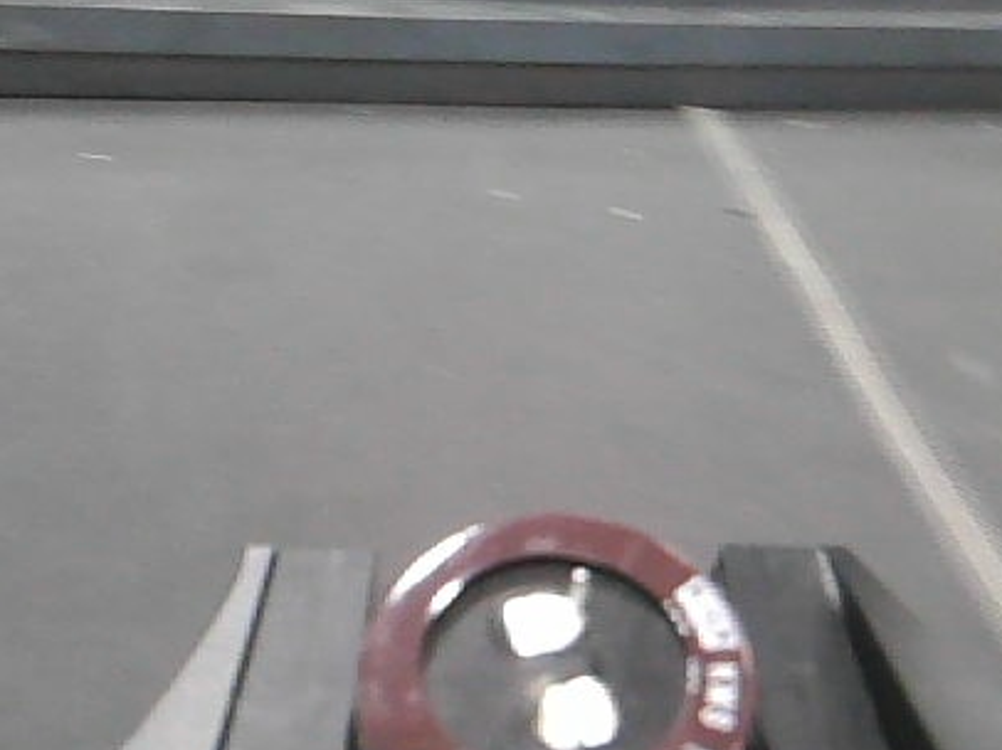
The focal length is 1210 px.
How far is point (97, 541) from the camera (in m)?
0.56
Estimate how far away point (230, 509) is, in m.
0.58
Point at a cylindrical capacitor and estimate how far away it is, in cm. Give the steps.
Position in the image: (558, 692)
Edges: (359, 726), (751, 726)
Apparent size = 751 - 359 = 392 px
True size ≈ 2.9 cm
Distance from the camera = focal length * true size / apparent size = 1210 * 2.9 / 392 = 9.0 cm
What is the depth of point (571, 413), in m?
0.67
